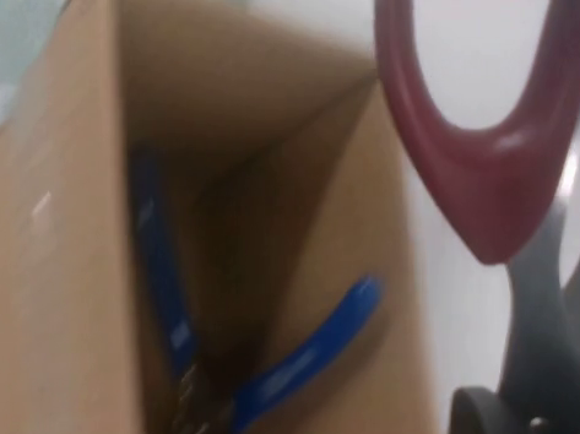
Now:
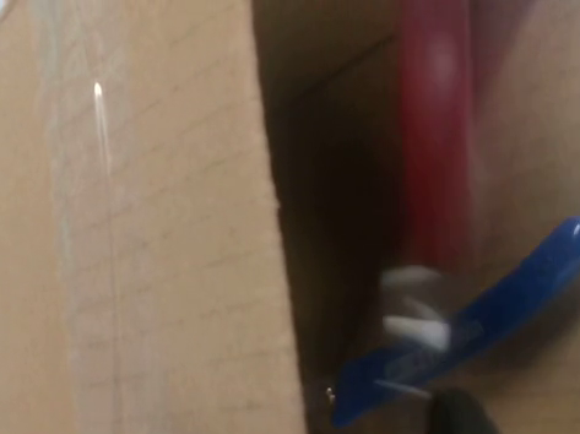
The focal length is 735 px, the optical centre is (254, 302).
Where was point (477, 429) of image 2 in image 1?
on the gripper
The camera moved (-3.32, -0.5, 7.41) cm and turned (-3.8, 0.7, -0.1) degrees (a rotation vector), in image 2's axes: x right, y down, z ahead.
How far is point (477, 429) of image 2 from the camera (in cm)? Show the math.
In image 1: it moves with the camera, so can't triangulate
Estimated depth ≈ 10.0 cm
